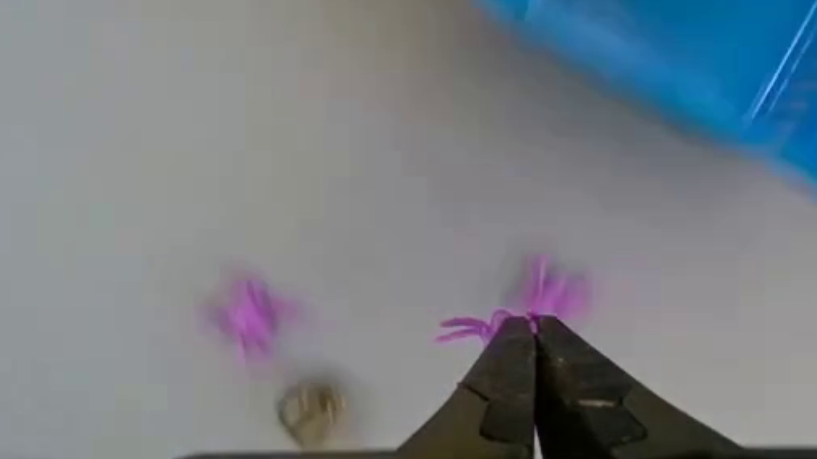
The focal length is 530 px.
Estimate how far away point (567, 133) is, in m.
0.174
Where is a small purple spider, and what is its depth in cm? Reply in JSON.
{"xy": [538, 291], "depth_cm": 18.1}
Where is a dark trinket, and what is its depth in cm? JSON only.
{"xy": [311, 407], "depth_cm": 18.0}
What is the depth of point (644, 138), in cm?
17.6
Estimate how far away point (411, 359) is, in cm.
18.2
